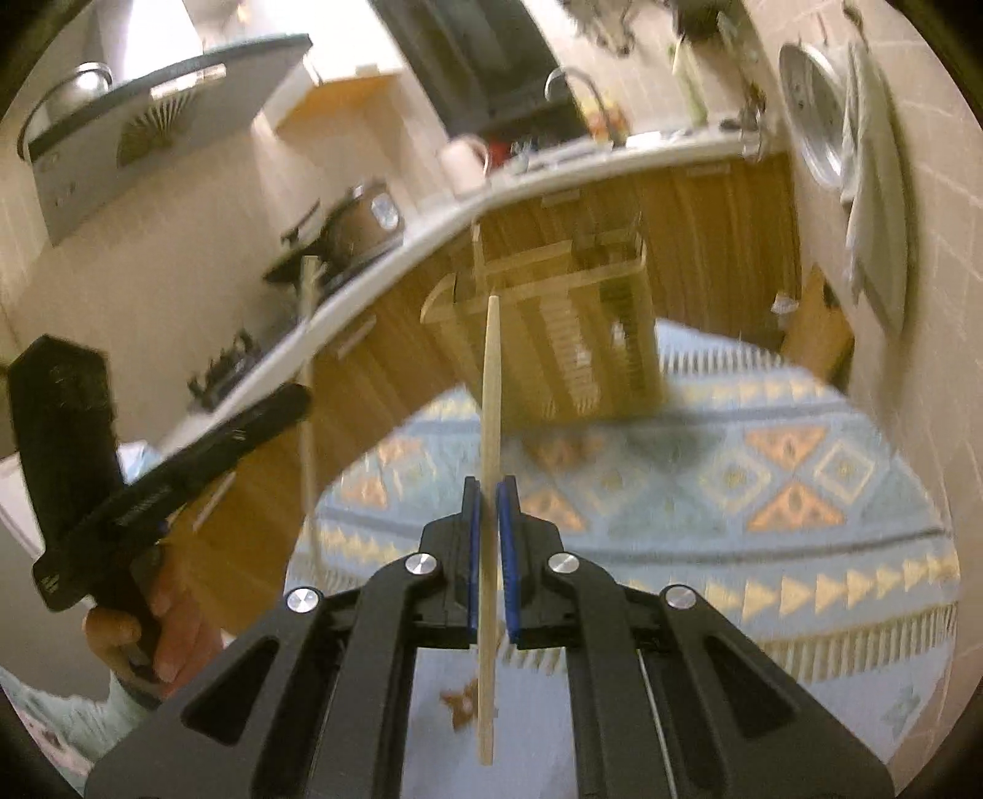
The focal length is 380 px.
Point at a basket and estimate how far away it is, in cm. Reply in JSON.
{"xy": [578, 320], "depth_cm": 28.1}
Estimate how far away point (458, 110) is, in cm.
151.9
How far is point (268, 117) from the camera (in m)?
0.99
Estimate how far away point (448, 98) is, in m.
1.48
